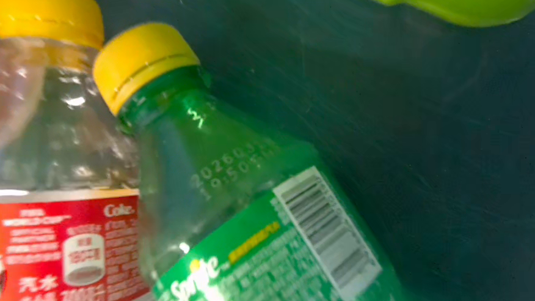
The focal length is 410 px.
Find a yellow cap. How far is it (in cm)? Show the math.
Location: (148, 51)
Edges: (98, 86), (181, 35)
Apparent size = sqrt((181 - 98)^2 + (86 - 35)^2) = 97 px
Actual size: about 2.8 cm
Distance = focal length * actual size / apparent size = 410 * 2.8 / 97 = 11.8 cm
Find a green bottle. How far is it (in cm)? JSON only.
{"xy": [265, 268], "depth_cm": 9.5}
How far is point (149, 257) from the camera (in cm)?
10.6
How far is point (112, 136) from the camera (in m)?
0.13
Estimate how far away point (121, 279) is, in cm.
12.3
